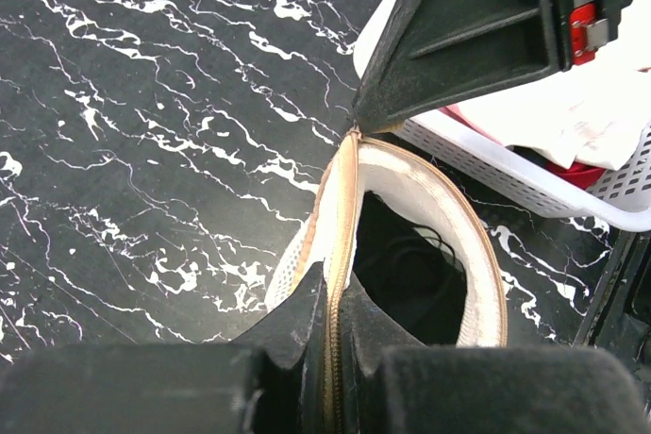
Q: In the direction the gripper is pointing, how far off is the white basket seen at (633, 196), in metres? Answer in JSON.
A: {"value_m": 0.142}
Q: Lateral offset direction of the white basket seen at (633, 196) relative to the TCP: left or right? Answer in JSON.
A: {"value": "right"}
